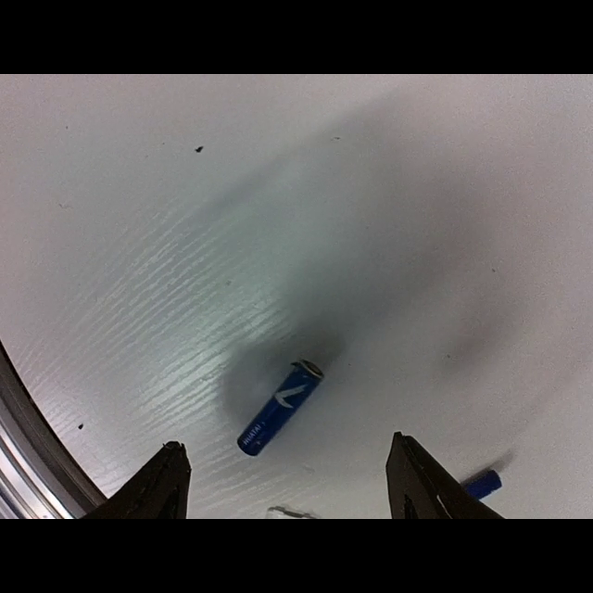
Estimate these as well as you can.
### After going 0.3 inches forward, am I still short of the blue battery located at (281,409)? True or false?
true

